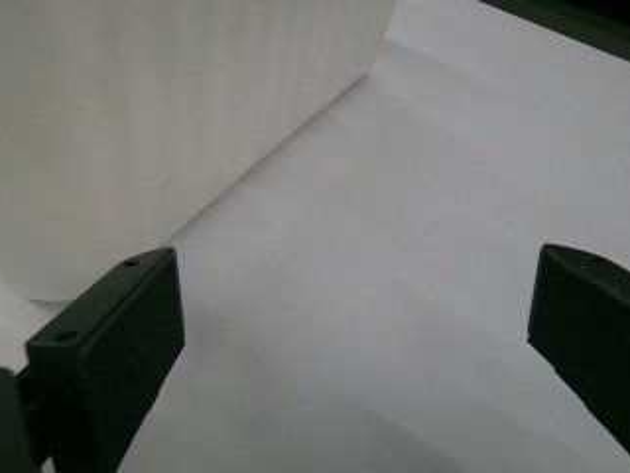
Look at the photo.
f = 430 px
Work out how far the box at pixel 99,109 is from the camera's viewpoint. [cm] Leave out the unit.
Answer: 9.2
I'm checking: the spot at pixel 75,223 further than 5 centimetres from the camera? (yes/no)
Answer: Yes.
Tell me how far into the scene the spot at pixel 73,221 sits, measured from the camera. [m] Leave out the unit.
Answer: 0.106
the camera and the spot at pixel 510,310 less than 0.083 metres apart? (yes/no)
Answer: No.
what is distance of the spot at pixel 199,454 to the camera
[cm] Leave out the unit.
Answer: 11.4
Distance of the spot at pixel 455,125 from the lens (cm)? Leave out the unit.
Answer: 24.3
